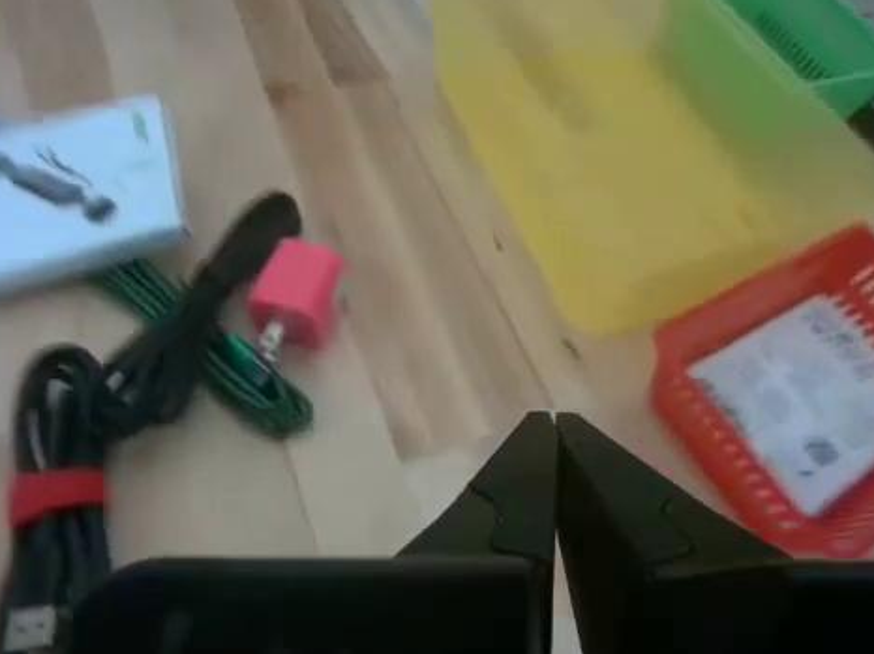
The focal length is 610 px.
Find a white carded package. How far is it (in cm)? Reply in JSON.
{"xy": [820, 403], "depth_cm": 29.9}
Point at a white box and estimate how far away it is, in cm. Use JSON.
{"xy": [49, 195], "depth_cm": 28.8}
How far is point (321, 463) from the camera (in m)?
0.271
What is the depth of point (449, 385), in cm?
30.0
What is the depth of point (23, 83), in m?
0.368
